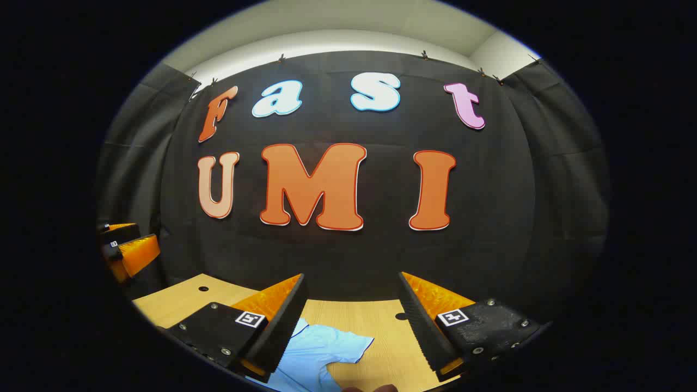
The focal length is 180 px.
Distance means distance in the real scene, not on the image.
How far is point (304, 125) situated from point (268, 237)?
488mm

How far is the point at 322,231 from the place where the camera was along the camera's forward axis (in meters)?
0.570

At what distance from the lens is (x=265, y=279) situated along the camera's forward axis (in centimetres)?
58.6

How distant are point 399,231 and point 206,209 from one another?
30.70 inches

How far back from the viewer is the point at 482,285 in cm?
53.9

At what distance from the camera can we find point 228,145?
22.77 inches

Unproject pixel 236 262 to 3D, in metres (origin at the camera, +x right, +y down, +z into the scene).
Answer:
(-0.477, 0.295, 0.577)

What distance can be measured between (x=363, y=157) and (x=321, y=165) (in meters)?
0.144

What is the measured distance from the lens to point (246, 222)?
57.0 cm

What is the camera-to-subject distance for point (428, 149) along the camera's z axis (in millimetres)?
570

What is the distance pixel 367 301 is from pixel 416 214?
44.2 centimetres

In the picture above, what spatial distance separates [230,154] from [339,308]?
2.659 ft

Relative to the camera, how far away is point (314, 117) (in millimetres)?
587

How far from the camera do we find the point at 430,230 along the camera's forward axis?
0.568 m

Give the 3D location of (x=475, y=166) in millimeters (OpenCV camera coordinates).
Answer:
(509, -156, 566)

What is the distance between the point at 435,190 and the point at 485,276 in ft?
1.740

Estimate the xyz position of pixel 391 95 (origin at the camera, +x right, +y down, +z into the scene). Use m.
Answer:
(0.174, -0.501, 0.596)

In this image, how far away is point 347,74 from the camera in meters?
0.604
